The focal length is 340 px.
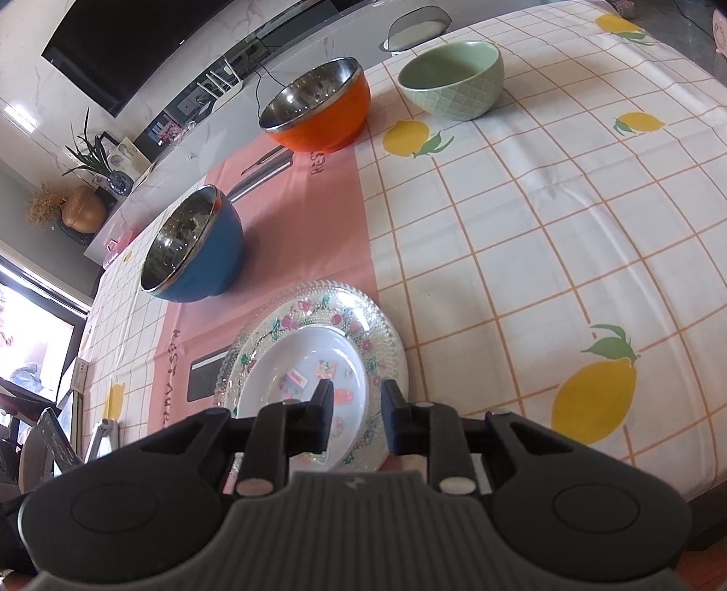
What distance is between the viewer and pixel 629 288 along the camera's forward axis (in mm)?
145

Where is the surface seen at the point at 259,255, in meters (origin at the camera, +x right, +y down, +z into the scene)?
(-0.101, -0.039, 0.324)

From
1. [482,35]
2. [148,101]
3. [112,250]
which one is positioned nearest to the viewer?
[482,35]

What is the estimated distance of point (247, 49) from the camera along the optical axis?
4.160 feet

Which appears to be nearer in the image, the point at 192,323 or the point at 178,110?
the point at 192,323

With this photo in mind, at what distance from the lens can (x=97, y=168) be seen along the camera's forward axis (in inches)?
58.34

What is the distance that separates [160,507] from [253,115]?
5.391ft

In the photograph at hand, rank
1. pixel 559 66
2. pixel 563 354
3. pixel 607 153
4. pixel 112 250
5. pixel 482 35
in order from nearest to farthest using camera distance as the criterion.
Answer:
pixel 563 354, pixel 607 153, pixel 559 66, pixel 482 35, pixel 112 250

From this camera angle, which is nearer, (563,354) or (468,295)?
(563,354)

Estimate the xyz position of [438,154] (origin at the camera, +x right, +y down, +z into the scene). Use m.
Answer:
(0.062, -0.117, 0.266)

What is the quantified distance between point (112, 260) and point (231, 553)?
7.234 ft

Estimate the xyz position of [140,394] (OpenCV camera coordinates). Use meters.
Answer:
(-0.265, 0.116, 0.339)

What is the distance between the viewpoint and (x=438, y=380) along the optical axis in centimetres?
18.0

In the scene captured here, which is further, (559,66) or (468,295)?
(559,66)

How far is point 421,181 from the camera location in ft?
0.856

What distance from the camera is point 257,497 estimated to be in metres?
0.051

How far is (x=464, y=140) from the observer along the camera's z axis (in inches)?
10.20

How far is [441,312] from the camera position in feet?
0.654

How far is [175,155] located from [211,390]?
5.443ft

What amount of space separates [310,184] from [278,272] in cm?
10.5

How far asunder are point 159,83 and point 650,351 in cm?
202.5

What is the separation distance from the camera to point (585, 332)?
0.492 ft

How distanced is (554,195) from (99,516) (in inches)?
9.94
